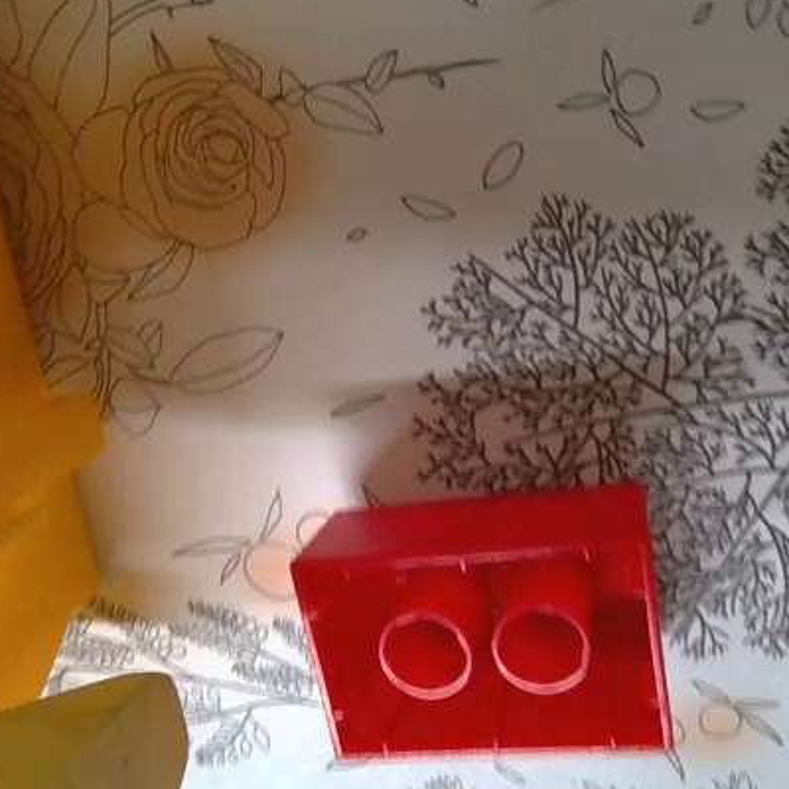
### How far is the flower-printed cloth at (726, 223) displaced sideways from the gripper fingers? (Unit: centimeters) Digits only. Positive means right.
3.3

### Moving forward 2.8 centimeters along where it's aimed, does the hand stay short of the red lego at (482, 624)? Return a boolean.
false

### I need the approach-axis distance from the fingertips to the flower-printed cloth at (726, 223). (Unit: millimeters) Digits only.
36

